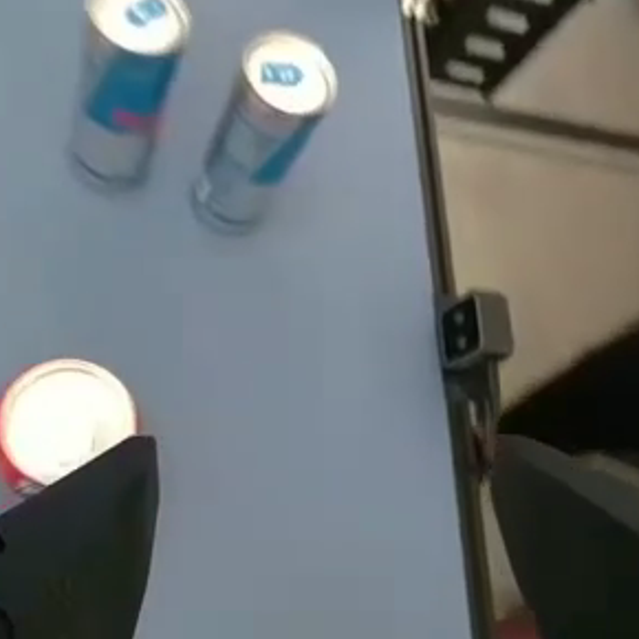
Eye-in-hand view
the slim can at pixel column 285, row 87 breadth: 5.1 centimeters.
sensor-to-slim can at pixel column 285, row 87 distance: 38.1 centimeters.
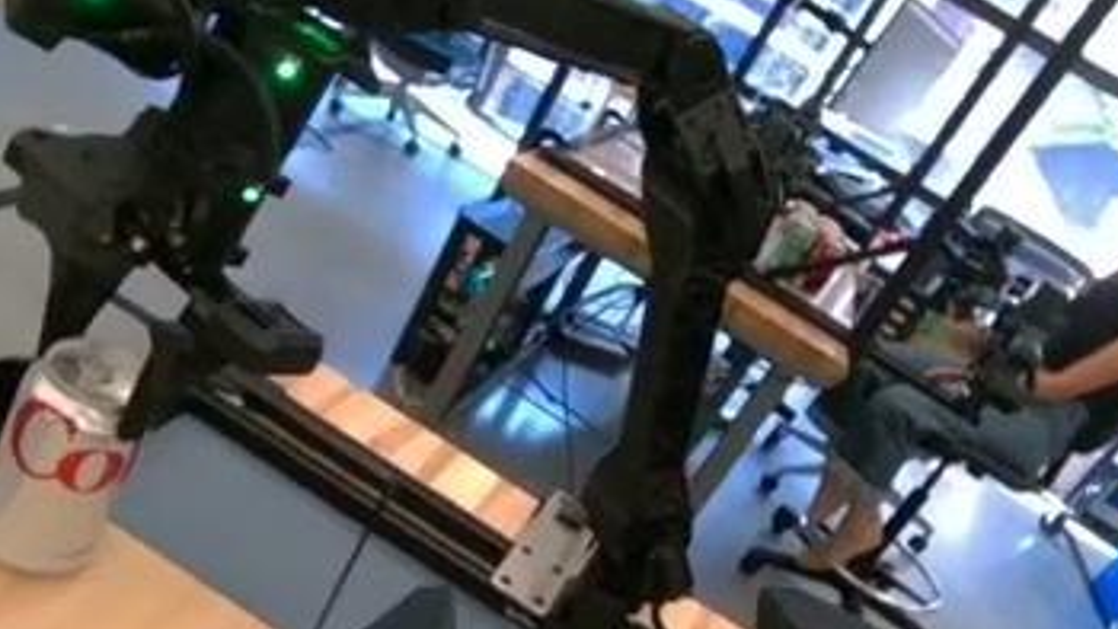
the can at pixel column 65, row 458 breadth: 6.8 centimeters.
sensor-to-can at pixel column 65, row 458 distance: 53.0 centimeters.
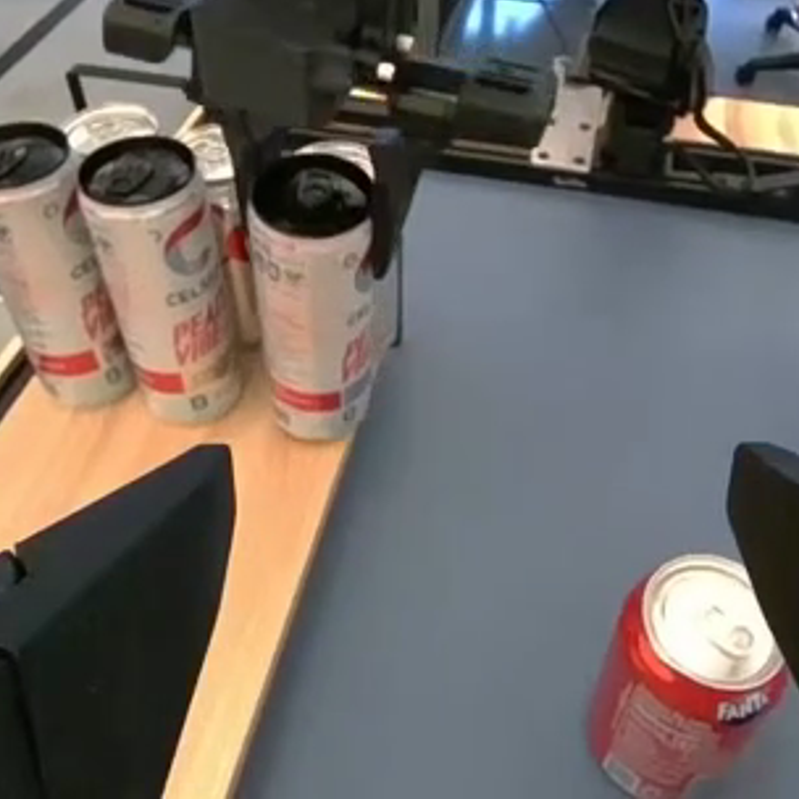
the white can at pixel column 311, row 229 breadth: 5.4 centimeters.
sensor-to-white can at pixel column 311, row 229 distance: 37.4 centimeters.
